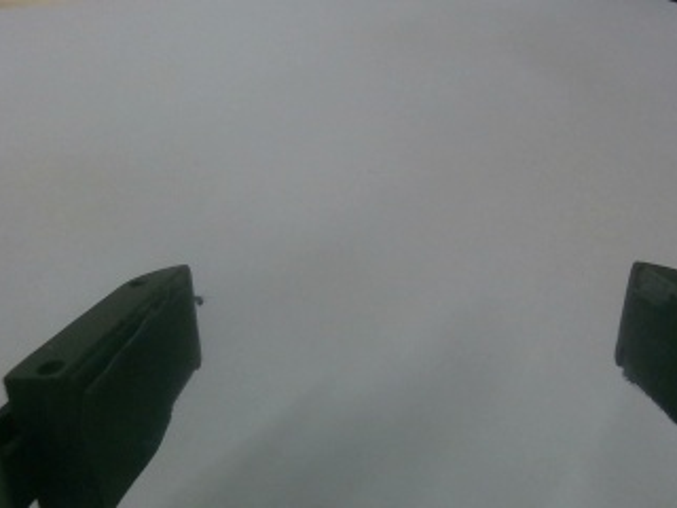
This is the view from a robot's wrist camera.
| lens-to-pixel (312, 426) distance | 5.3 in. |
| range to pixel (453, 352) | 6.1 in. |
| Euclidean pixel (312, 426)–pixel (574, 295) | 4.5 in. |
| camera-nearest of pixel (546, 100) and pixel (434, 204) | Pixel (434, 204). |
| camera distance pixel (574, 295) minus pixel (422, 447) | 1.7 in. |
